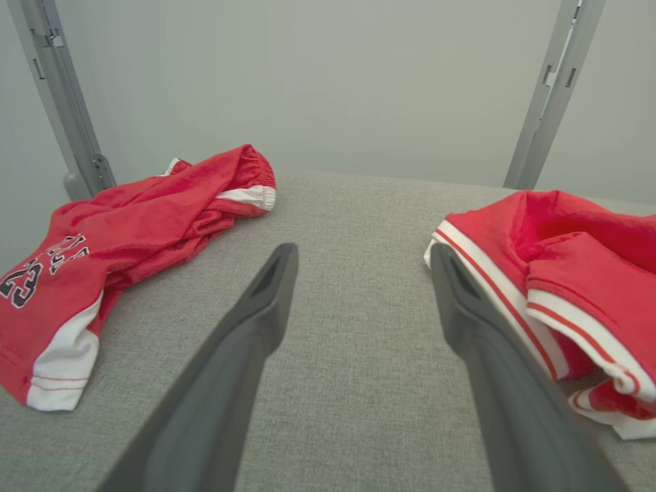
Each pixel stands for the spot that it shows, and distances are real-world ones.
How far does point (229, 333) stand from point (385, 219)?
0.289 m

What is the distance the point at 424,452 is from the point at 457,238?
16.1 cm

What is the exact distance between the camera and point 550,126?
0.643 meters

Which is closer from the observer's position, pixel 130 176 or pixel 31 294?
pixel 31 294

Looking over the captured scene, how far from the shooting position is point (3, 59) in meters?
0.528

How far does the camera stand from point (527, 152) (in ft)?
2.227

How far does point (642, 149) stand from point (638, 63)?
18.4 centimetres

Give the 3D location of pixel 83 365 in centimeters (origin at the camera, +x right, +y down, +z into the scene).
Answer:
(-14.4, 7.0, 20.1)

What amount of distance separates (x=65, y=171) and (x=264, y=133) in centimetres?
40.7

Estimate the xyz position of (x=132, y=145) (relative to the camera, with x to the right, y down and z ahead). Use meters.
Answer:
(-0.454, -0.234, 0.787)

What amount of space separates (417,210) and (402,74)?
1.308 feet

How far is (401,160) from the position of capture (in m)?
0.725

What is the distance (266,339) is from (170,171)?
1.221 feet

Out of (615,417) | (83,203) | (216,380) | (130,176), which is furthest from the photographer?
(130,176)

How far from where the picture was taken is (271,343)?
0.086 metres

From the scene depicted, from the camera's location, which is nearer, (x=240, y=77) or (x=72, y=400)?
(x=72, y=400)

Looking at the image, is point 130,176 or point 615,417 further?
point 130,176

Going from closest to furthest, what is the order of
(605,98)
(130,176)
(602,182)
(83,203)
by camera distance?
(83,203), (605,98), (602,182), (130,176)

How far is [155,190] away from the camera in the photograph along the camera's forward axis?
0.326m

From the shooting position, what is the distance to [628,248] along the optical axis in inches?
8.64

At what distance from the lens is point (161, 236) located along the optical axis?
27.5 centimetres

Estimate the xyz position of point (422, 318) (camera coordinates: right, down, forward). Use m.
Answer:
(0.069, 0.053, 0.238)

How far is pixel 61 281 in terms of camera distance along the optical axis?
22.3cm
